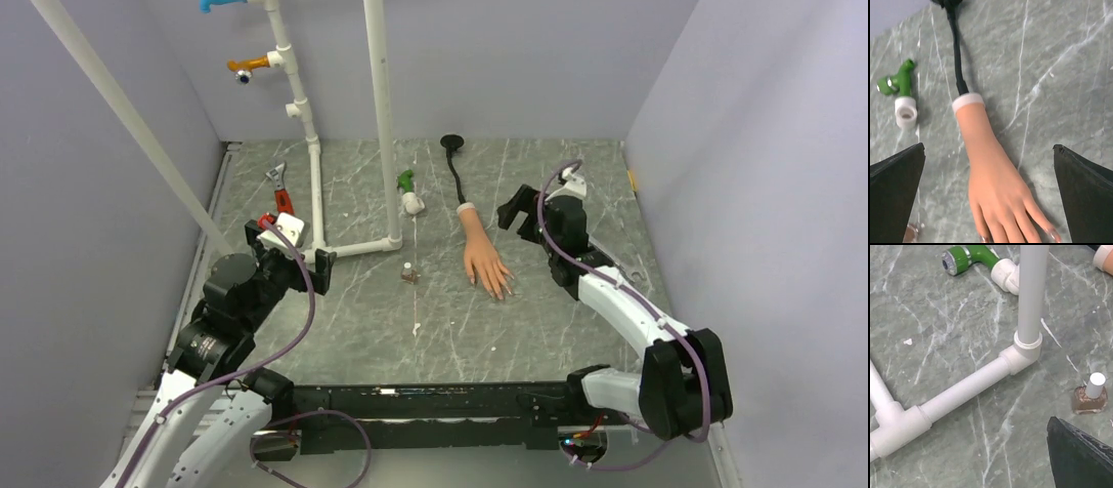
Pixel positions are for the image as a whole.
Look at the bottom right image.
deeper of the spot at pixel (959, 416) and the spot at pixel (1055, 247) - the spot at pixel (1055, 247)
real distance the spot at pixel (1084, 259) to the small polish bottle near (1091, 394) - 25.3 centimetres
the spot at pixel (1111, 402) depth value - 43.5 centimetres
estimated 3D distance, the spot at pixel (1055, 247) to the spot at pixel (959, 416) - 31.3 centimetres
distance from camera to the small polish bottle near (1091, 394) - 39.1 centimetres
